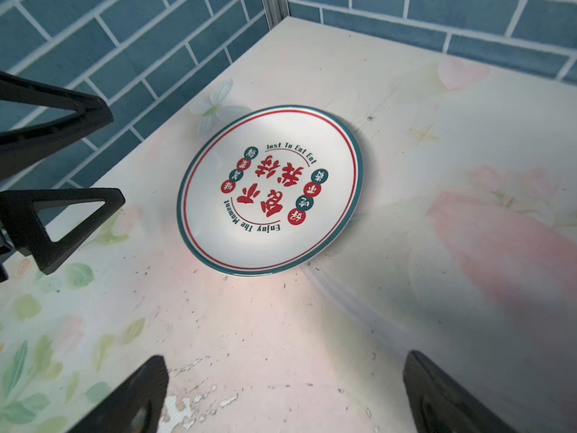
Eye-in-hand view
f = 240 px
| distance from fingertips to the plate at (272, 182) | 20.1 centimeters |
